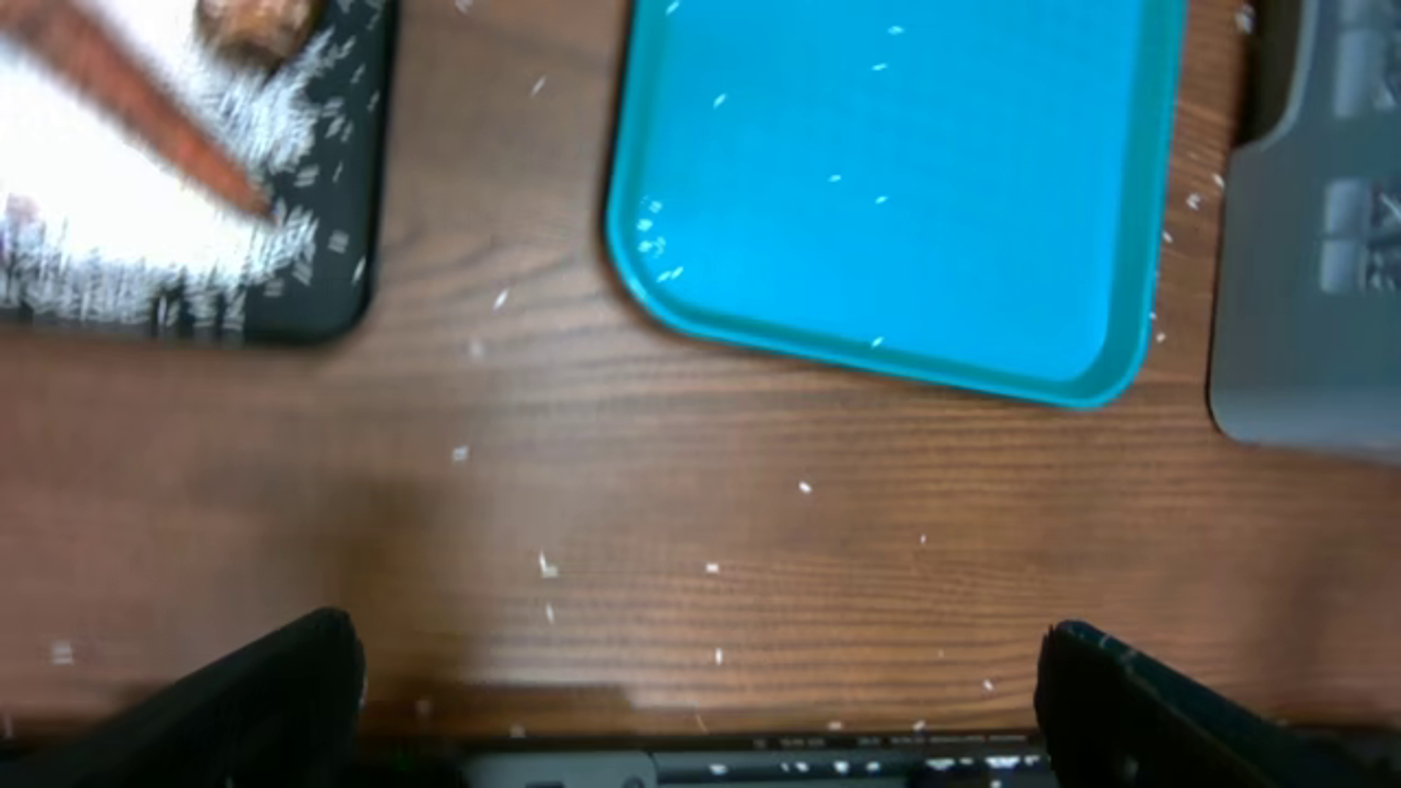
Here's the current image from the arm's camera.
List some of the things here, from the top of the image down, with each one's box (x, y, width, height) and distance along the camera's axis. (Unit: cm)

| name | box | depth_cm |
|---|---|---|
| blue plastic tray | [606, 0, 580, 407] | 36.8 |
| orange carrot | [0, 0, 271, 217] | 23.8 |
| gray plastic box | [1208, 0, 193, 464] | 38.4 |
| black tray | [0, 0, 398, 346] | 27.3 |

